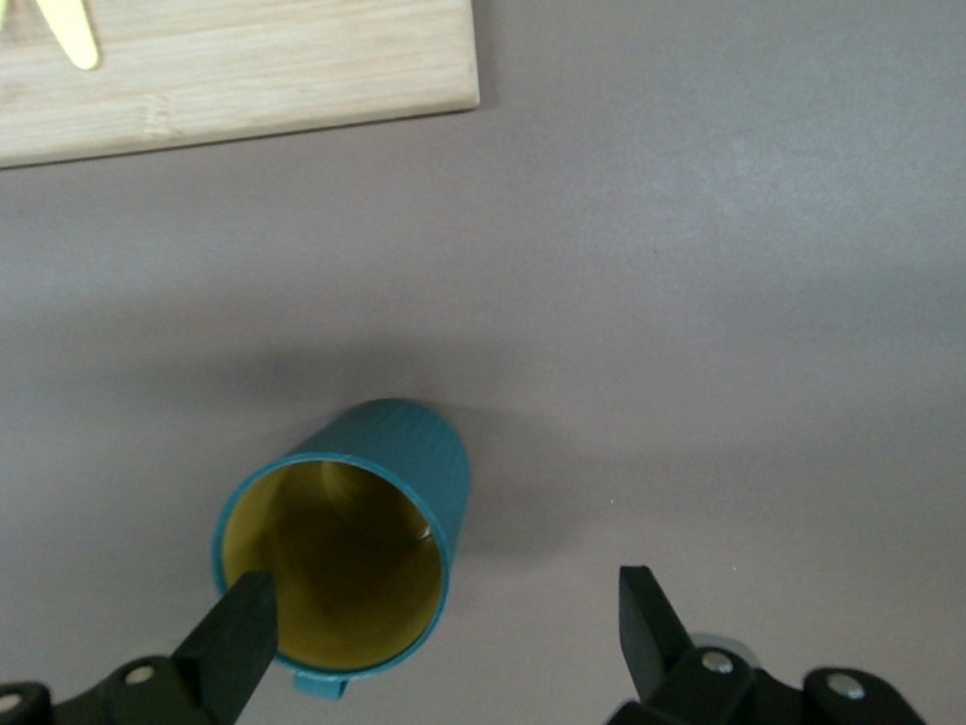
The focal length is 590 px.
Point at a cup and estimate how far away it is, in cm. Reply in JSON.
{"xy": [353, 517], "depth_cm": 28.5}
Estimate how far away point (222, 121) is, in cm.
25.0
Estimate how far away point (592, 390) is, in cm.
27.1
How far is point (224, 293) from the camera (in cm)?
27.8
